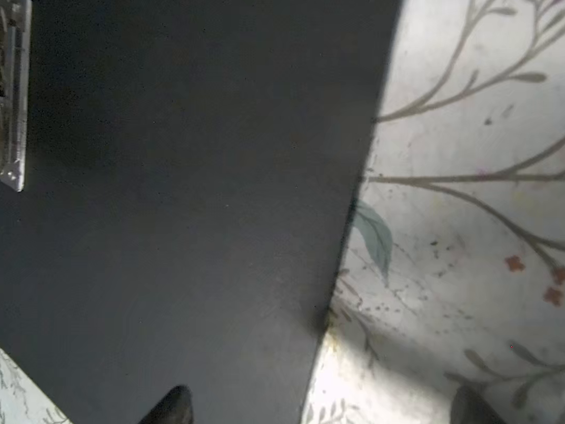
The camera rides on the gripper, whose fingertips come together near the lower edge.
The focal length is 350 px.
The metal clip, relative to the gripper: left side or right side?
1) right 2) left
Answer: 2
how far till the fingertips are even with the metal clip
1) 0.16 meters 2) 0.08 meters
Answer: 1
